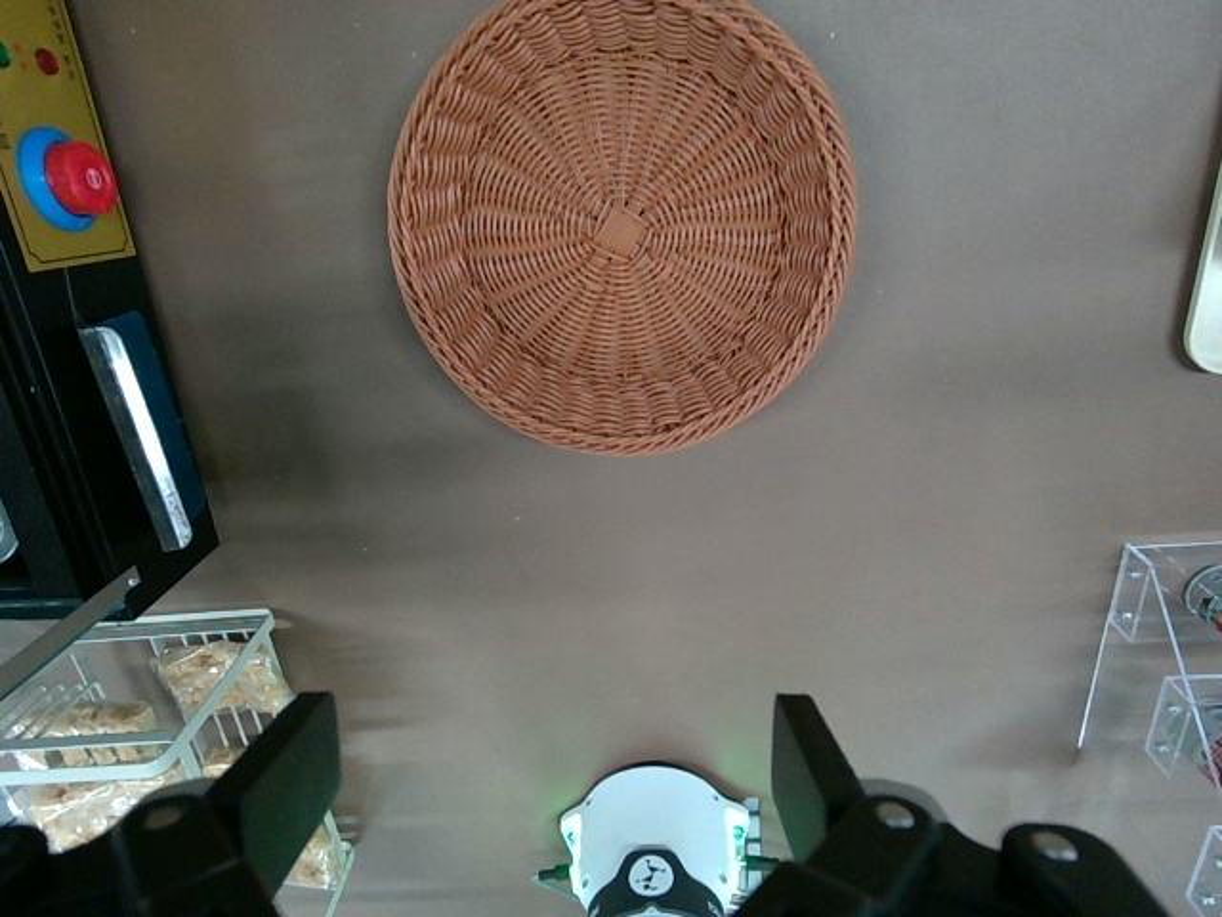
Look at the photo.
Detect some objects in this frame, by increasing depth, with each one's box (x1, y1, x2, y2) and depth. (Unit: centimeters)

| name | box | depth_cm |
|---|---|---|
| round wicker basket | [388, 0, 855, 455] | 50.1 |
| white wire basket | [0, 609, 353, 917] | 52.6 |
| clear plastic food bag | [13, 766, 185, 852] | 60.5 |
| clear plastic food bag | [10, 701, 160, 770] | 61.7 |
| clear plastic food bag | [153, 640, 292, 714] | 65.3 |
| clear acrylic rack | [1077, 541, 1222, 917] | 66.5 |

